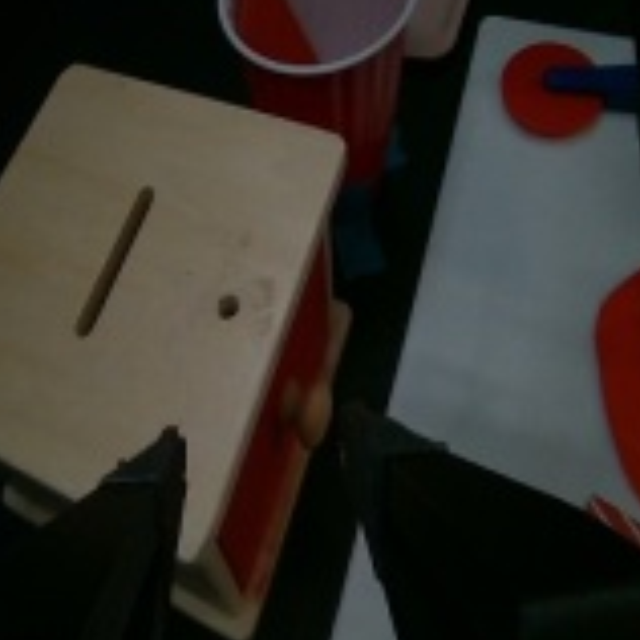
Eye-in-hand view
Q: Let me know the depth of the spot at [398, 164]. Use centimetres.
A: I'd estimate 41.5 cm.
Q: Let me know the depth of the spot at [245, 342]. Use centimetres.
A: I'd estimate 23.8 cm.
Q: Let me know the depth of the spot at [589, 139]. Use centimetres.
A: I'd estimate 40.8 cm.
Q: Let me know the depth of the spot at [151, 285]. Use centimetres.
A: I'd estimate 25.2 cm.
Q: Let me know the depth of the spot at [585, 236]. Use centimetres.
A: I'd estimate 38.0 cm.
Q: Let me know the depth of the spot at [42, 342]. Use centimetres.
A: I'd estimate 24.5 cm.
